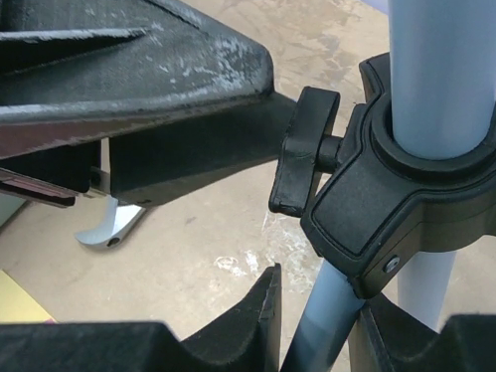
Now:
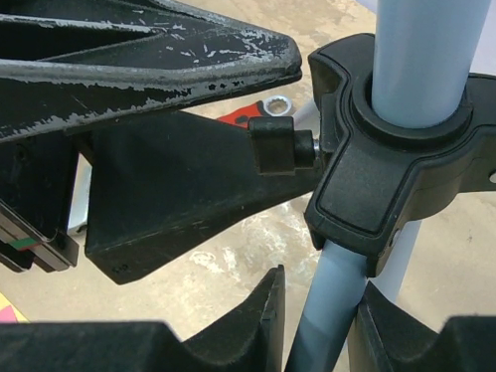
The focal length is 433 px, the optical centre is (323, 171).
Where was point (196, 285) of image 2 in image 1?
[221, 289]
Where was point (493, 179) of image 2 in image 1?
moved
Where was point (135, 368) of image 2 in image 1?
on the gripper
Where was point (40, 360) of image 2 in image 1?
on the gripper
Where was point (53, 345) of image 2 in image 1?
on the gripper
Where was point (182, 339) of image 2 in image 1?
on the gripper
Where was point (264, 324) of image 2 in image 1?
on the gripper
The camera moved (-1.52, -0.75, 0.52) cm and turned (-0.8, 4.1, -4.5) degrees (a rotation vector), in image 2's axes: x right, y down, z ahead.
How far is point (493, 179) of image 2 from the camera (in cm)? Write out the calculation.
Same point in image 1: it moved, so can't triangulate
Depth by eye: about 10.1 cm
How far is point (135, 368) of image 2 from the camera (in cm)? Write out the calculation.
Same point in image 1: it moves with the camera, so can't triangulate
Depth by eye: about 3.1 cm
